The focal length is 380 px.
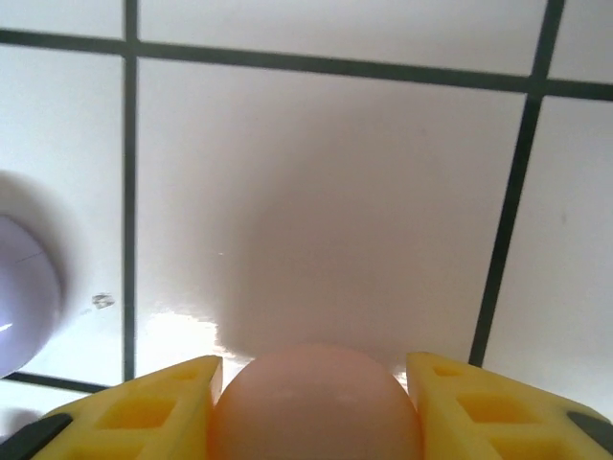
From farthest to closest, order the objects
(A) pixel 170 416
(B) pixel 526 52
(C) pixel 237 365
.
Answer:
1. (C) pixel 237 365
2. (B) pixel 526 52
3. (A) pixel 170 416

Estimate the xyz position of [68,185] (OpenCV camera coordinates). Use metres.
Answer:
(-0.066, -0.013, 0.104)

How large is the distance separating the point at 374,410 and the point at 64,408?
57 millimetres

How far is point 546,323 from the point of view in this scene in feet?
0.325

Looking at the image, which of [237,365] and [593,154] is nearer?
[593,154]

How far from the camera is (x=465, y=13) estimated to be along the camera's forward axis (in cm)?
8.6

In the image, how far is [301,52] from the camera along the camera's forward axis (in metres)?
0.091

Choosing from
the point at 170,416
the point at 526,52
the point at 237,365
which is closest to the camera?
the point at 170,416

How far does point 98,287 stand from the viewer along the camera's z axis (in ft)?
0.360

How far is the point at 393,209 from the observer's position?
0.097 meters

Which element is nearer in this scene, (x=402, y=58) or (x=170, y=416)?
(x=170, y=416)

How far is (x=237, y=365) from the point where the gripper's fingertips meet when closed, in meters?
0.029

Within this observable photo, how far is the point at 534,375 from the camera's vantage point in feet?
0.335

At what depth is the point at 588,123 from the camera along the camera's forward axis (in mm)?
88

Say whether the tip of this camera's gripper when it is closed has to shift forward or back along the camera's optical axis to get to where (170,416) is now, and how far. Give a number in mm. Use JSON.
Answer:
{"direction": "back", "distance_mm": 30}

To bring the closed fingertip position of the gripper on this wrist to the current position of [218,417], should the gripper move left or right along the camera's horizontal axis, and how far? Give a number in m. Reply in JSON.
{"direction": "left", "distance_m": 0.021}

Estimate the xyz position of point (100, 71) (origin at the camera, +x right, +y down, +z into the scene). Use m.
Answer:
(-0.053, -0.042, 0.097)

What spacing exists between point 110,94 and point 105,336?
70 millimetres

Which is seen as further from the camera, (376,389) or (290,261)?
(290,261)

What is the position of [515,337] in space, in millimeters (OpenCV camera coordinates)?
(56, 28, 101)

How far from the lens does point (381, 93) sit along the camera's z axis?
0.299ft

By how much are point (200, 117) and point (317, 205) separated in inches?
1.48

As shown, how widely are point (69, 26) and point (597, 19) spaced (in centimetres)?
12.5

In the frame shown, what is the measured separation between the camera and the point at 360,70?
0.297 ft

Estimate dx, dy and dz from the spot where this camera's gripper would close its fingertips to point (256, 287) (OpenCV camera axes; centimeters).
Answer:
(-1.6, -1.9, 1.2)

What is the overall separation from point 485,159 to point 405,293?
39mm

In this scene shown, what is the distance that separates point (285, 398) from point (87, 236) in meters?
0.073
